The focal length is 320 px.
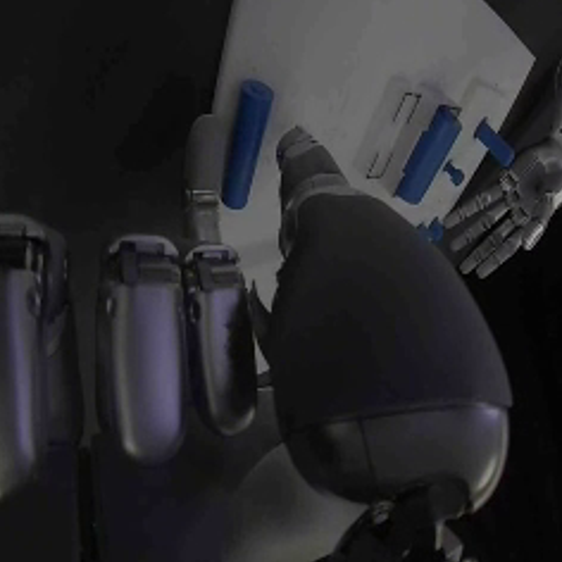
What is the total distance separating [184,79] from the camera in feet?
0.364

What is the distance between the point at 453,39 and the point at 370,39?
92 millimetres

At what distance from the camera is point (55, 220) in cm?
11.9

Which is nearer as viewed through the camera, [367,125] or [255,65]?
[255,65]

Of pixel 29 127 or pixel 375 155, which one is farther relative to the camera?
pixel 375 155

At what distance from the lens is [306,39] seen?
0.412 feet

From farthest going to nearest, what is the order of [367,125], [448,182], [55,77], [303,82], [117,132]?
[448,182], [367,125], [303,82], [117,132], [55,77]

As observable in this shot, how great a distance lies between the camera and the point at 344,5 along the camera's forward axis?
124 millimetres

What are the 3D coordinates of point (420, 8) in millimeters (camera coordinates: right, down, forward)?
(85, -123, 150)

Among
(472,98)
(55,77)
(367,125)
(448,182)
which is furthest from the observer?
(448,182)

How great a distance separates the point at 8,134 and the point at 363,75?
0.565 feet

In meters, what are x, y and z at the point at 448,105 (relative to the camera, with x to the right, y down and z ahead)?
(0.124, -0.096, 0.201)

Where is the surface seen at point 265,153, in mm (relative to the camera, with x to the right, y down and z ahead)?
(-8, -52, 158)

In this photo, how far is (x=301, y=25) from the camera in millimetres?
119

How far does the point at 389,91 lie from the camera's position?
180mm

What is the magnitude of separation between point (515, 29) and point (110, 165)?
35.5cm

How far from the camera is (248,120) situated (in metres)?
0.122

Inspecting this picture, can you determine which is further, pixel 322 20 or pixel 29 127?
pixel 322 20

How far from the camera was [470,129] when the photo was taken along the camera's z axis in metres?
0.285

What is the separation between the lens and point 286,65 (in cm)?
12.9

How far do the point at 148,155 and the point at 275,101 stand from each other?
0.202 feet

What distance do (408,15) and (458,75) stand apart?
0.097m

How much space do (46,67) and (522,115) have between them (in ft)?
1.896
